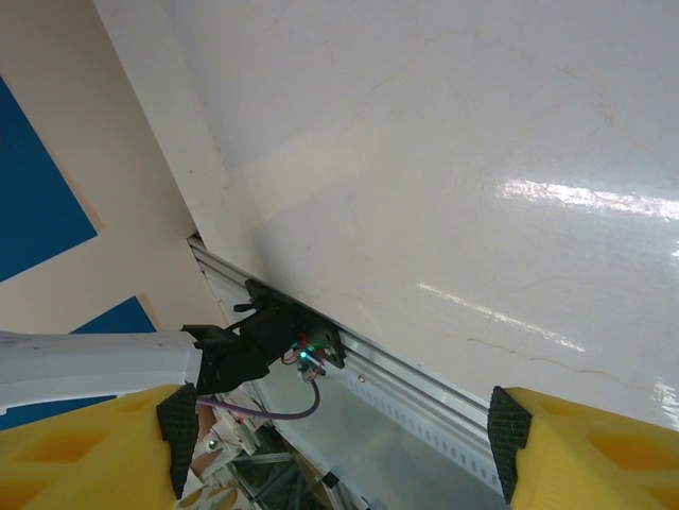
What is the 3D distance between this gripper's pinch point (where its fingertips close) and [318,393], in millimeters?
578

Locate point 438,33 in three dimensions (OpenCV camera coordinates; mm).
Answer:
(50, -110, 206)

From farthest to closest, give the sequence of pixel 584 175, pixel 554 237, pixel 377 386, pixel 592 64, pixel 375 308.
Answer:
pixel 377 386
pixel 375 308
pixel 554 237
pixel 584 175
pixel 592 64

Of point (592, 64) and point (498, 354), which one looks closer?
point (592, 64)

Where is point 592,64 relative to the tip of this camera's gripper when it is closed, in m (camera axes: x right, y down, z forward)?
(0.101, -0.110, 0.071)

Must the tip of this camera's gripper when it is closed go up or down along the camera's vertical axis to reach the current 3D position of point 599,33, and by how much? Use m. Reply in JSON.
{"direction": "up", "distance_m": 0.118}

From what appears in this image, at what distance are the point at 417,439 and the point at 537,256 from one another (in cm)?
32.3

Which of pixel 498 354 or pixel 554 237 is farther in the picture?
pixel 498 354

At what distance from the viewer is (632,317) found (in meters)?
0.207

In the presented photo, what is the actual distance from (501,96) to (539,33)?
1.24 inches

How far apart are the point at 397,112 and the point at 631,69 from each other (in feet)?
0.400

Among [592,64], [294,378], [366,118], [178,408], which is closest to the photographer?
[178,408]

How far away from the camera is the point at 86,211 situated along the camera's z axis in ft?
2.106

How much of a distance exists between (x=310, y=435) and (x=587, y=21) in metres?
0.853

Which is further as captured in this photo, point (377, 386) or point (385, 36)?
point (377, 386)

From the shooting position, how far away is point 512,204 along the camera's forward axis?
225 millimetres

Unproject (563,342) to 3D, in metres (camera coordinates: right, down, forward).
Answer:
(0.135, 0.052, 0.248)

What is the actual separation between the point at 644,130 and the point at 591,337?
0.119 metres

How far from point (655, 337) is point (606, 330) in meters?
0.022

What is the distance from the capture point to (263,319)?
526 mm

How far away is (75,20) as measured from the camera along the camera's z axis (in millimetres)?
575

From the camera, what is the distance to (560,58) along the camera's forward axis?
6.78 inches

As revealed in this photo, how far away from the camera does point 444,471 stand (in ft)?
1.531

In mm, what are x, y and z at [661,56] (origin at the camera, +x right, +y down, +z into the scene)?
(116, -71, 149)

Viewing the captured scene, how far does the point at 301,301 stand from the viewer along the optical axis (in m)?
0.514

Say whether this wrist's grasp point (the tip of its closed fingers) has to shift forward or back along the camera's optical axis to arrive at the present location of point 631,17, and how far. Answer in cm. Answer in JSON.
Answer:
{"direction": "forward", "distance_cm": 5.5}

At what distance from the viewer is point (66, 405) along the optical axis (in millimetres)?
619
